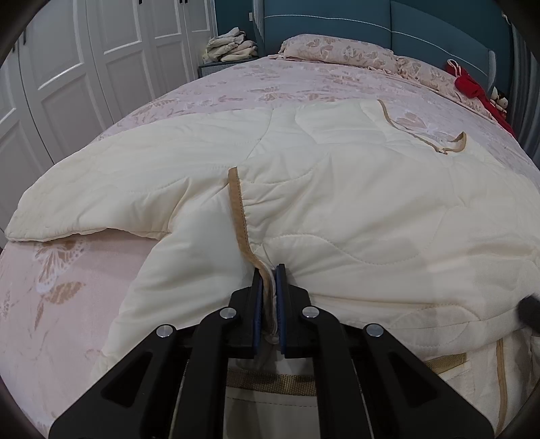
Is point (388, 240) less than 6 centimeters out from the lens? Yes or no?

no

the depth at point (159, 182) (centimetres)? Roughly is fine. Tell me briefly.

About 13 centimeters from the camera.

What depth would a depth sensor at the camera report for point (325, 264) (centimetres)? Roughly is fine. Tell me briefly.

Estimated at 11 centimeters.

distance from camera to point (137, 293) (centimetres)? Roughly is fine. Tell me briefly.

Somewhere near 9 centimeters.

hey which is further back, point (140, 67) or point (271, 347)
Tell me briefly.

Point (140, 67) is further.

